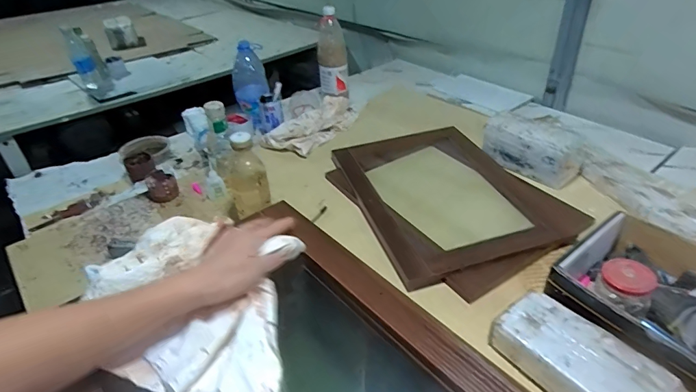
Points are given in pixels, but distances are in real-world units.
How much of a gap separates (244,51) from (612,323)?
1.051 meters

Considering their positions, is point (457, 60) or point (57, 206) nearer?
point (57, 206)

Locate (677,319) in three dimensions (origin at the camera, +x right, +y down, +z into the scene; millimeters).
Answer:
(477, 179, 617)

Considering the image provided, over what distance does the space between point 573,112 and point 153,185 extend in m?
1.200

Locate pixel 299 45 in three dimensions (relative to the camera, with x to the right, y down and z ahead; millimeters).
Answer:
(-219, -683, 1930)

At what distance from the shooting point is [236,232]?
0.553 m

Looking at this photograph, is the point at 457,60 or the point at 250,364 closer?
the point at 250,364

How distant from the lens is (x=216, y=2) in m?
2.367

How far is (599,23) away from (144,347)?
50.04 inches

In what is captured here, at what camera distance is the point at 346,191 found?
101.0 cm

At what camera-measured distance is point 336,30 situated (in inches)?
48.19

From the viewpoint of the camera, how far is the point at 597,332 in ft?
1.916

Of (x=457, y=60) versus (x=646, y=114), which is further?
(x=457, y=60)

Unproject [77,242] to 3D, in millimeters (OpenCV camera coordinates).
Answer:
(-560, 96, 882)

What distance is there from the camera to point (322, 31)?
1.228m

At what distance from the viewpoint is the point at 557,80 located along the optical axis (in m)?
1.269

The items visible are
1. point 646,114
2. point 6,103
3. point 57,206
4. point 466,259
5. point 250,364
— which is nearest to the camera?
point 250,364

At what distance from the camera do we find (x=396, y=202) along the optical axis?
3.174 feet

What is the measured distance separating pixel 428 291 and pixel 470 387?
0.329 m

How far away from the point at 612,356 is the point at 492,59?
60.90 inches

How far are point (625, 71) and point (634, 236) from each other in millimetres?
621

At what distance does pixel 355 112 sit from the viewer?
1.295m

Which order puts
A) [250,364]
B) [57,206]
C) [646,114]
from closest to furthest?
[250,364], [57,206], [646,114]
